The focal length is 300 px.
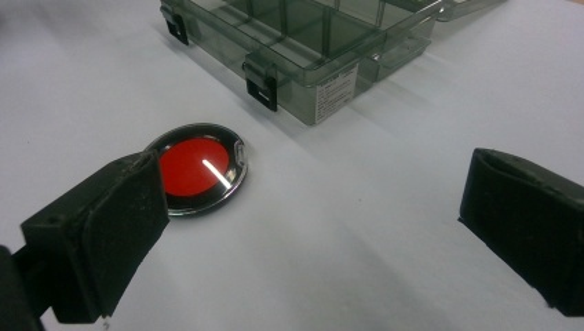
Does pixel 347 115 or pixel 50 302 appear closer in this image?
pixel 50 302

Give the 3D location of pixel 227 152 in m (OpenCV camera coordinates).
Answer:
(-0.036, -0.007, 0.168)

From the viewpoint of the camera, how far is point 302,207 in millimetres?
151

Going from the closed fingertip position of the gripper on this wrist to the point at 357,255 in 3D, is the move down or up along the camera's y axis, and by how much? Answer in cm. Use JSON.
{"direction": "down", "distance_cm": 3.4}

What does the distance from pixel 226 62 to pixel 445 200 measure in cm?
17.6

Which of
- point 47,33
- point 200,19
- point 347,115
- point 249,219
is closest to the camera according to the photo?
point 249,219

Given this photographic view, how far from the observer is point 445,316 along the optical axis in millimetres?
115

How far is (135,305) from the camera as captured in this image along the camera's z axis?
4.91 inches

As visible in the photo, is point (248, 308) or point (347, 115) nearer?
point (248, 308)

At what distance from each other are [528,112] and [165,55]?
0.879ft

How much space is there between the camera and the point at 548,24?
0.256 meters

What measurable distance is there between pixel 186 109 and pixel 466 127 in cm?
18.0

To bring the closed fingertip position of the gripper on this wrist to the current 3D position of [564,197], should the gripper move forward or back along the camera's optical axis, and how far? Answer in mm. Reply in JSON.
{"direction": "back", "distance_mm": 53}

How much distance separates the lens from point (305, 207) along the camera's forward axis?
15.1cm

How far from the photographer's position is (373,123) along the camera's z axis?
7.38 inches

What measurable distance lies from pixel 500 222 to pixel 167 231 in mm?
135

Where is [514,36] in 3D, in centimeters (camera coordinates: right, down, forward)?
(18.4, -10.6, 24.6)

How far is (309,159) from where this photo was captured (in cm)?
17.0

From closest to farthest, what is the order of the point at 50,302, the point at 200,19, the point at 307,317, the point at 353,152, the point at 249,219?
the point at 50,302 → the point at 307,317 → the point at 249,219 → the point at 353,152 → the point at 200,19

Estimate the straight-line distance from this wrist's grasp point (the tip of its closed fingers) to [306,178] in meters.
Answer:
0.049

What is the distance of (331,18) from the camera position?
20.5cm

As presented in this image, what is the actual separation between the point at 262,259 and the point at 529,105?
7.64 inches

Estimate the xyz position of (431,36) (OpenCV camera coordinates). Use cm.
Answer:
(11.9, -10.9, 25.2)

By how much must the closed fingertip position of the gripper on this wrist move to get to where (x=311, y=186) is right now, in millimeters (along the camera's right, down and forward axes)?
(2, 5, 46)

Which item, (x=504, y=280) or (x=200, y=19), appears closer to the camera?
(x=504, y=280)

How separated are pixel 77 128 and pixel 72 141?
11 millimetres

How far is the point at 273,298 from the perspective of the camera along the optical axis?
0.124m
